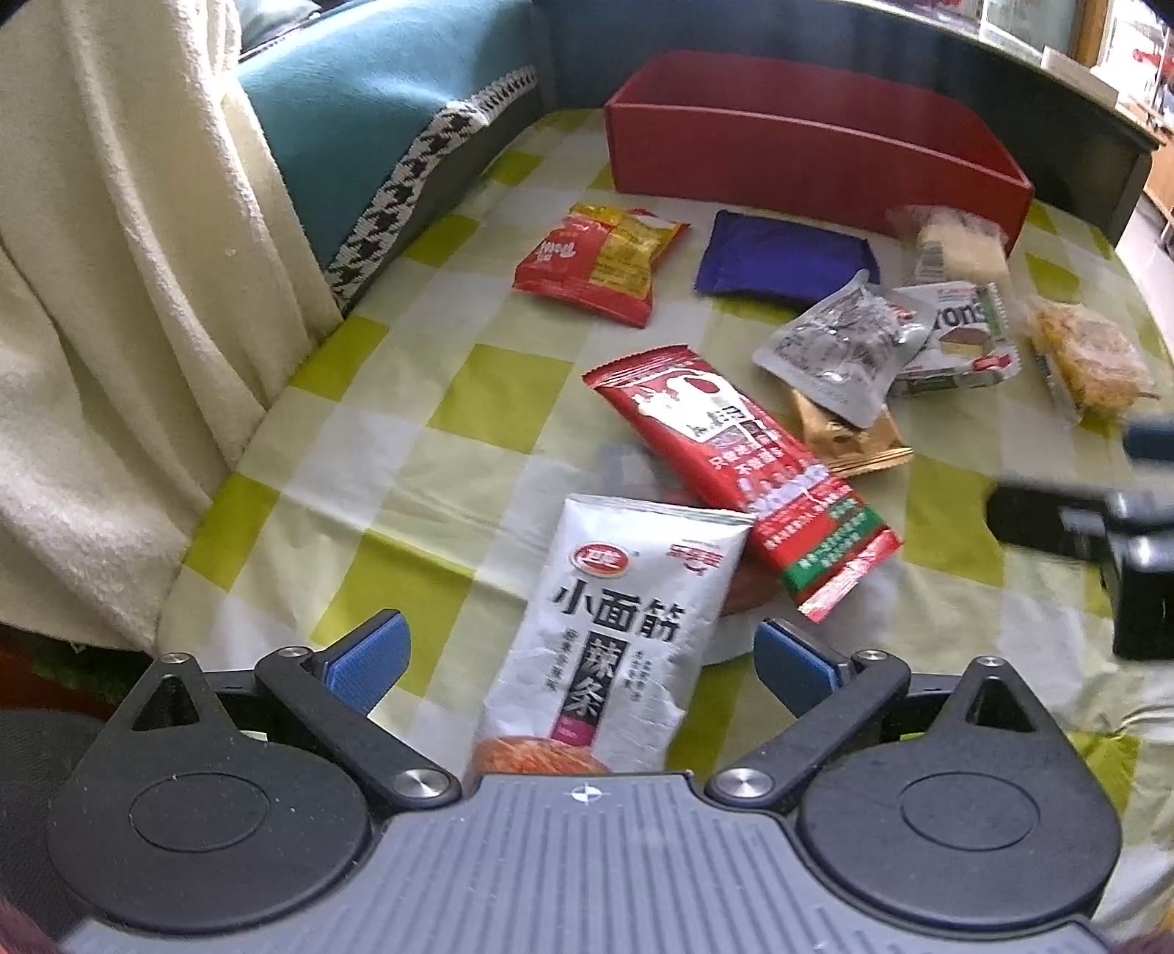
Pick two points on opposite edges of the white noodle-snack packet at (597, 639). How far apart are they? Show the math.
Actual size: about 6.4 cm
Opposite edges: (524, 614), (697, 675)
Apparent size = sqrt((697 - 524)^2 + (675 - 614)^2) = 183 px
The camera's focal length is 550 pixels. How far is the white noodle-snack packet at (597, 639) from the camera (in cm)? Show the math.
Distance = focal length * actual size / apparent size = 550 * 6.4 / 183 = 19.2 cm
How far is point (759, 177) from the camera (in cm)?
30.0
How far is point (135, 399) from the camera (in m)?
0.19
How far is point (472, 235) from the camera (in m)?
0.33
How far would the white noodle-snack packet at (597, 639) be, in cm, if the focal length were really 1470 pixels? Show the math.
Distance = focal length * actual size / apparent size = 1470 * 6.4 / 183 = 51.4 cm
